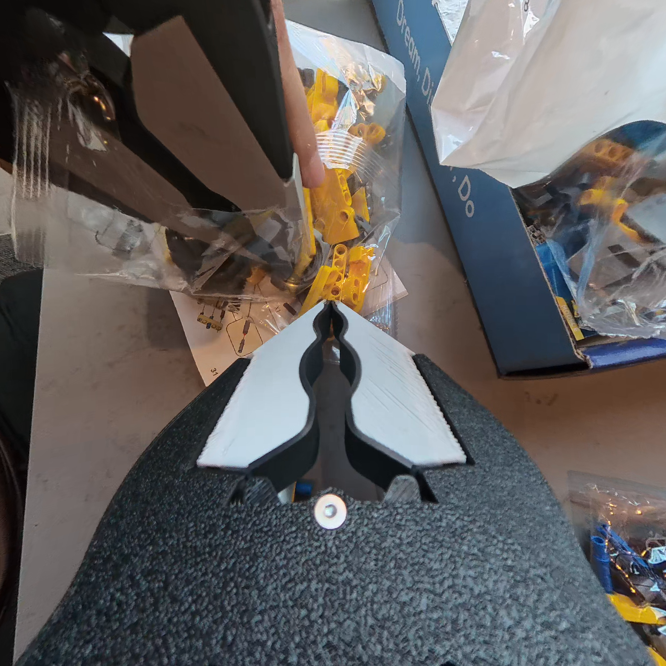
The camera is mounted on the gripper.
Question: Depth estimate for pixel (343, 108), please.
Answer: 139mm.

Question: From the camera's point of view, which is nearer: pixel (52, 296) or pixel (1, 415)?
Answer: Pixel (52, 296).

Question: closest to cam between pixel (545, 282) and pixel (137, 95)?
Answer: Pixel (137, 95).

